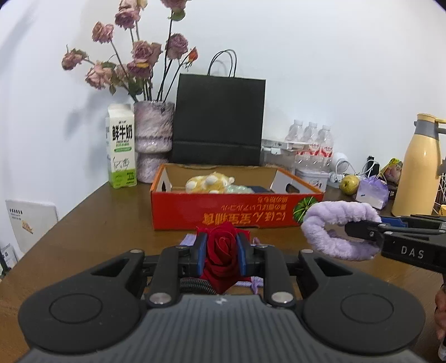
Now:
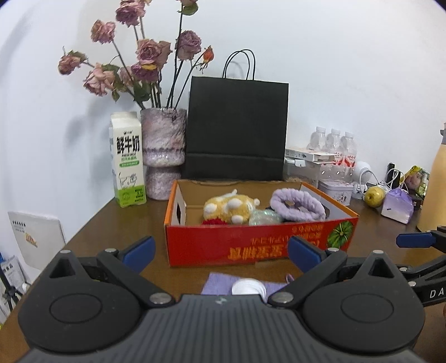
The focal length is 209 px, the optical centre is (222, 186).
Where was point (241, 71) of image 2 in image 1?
[225, 69]
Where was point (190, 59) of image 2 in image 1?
[178, 58]
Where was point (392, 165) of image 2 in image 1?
[371, 158]
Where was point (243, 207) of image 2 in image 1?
[218, 182]
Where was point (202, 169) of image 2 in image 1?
[187, 155]
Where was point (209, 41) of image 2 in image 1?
[197, 42]
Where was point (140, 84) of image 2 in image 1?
[134, 80]
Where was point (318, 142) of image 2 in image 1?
[296, 134]
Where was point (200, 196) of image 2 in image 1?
[184, 178]
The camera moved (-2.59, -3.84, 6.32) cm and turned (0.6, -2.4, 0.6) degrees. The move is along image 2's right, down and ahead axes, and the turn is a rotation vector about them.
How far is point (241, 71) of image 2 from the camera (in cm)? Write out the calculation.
Same point in image 1: (225, 69)
Lens distortion: too large to triangulate
Depth by eye ≈ 56.8 cm
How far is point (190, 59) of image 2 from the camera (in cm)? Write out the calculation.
Same point in image 1: (178, 58)
Lens distortion: too large to triangulate
Depth by eye ≈ 40.7 cm
